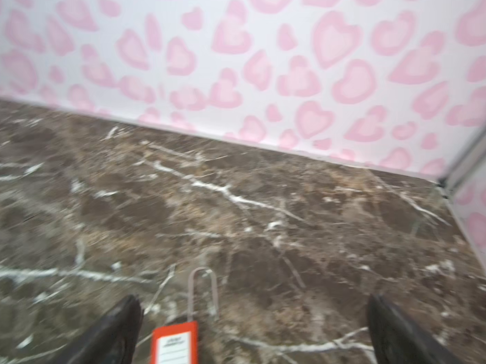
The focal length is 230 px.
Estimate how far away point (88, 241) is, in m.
0.291
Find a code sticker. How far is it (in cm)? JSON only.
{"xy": [173, 358], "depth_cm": 20.5}
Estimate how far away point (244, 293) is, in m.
0.266
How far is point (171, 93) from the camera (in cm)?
46.5
